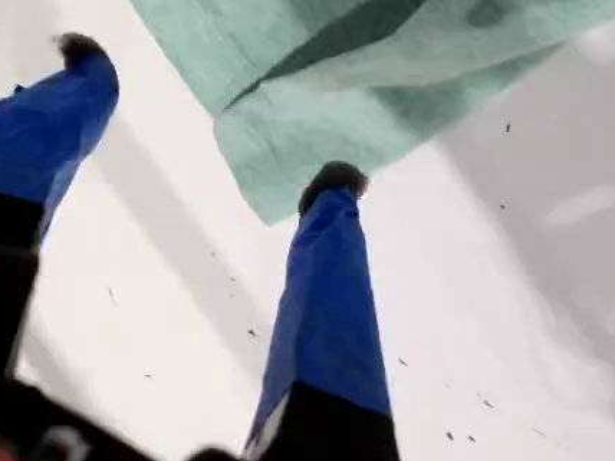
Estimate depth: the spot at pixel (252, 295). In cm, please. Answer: 30.4cm.
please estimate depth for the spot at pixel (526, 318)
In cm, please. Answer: 22.1cm.
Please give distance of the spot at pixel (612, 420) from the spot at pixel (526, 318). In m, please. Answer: 0.044m.
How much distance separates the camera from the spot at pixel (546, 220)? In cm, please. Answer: 20.0cm.
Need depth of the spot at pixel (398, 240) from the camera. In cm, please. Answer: 23.0cm.
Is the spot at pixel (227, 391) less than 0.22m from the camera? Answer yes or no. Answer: No.
